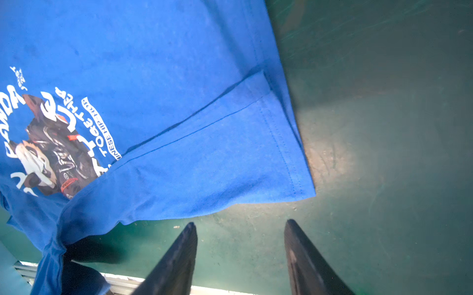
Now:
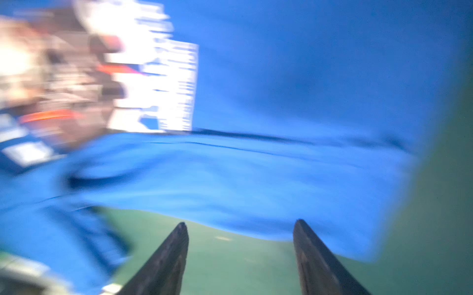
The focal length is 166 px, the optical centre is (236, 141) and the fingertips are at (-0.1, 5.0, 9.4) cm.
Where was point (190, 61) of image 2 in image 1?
[91, 110]
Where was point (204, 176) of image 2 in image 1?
[149, 181]
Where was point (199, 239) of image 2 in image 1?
[164, 231]
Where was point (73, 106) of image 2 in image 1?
[69, 174]
